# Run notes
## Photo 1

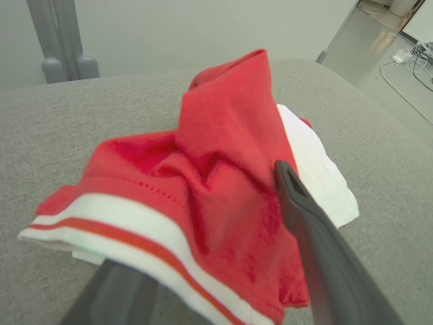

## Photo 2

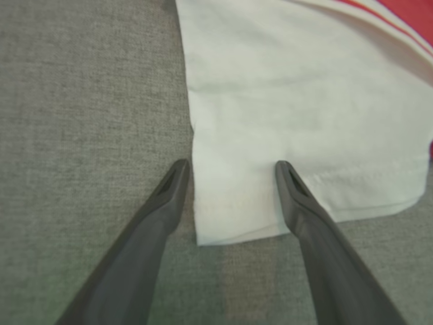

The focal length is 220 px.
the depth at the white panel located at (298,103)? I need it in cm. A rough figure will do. 11 centimeters.
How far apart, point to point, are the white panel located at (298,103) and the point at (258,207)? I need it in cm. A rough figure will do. 6 centimeters.
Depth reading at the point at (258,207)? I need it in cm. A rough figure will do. 9 centimeters.
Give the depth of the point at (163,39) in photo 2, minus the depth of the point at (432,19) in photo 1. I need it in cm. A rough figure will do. -223 centimeters.
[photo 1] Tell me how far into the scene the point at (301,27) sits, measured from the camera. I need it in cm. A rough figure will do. 76 centimeters.
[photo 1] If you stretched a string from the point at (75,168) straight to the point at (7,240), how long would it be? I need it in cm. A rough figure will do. 6 centimeters.
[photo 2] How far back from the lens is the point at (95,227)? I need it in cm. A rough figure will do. 8 centimeters.
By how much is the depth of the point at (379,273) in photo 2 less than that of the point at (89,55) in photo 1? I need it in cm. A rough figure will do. 38 centimeters.
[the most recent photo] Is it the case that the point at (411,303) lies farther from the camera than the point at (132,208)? Yep.
